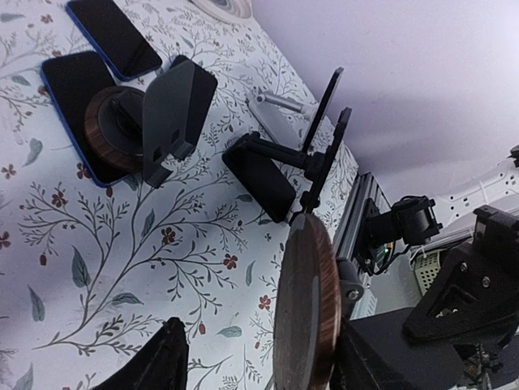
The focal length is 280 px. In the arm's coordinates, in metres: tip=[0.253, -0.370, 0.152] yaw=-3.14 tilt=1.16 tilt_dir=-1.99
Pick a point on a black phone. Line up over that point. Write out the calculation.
Black phone: pixel (128, 54)
Where the gripper would land: (258, 331)
Gap right in the image ~ -0.083 m
Gap up in the image ~ 0.270 m
Image right, in the arm's axes = (cos(yaw), sin(yaw)) = (cos(-3.14), sin(-3.14)) = (-1.000, -0.002)
Image up, in the arm's axes = (-sin(yaw), cos(yaw)) = (0.002, -1.000)
Move = gap right * image right + gap up * image up = -0.083 * (-1.000, -0.002) + 0.270 * (0.002, -1.000) = (0.084, -0.270) m
Target = tip + move = (0.253, -0.370) + (0.084, -0.270) = (0.337, -0.640) m
Distance to move = sqrt(0.084**2 + (-0.270)**2) = 0.283 m
Already lined up (within 0.02 m)? 0.283 >= 0.02, so no
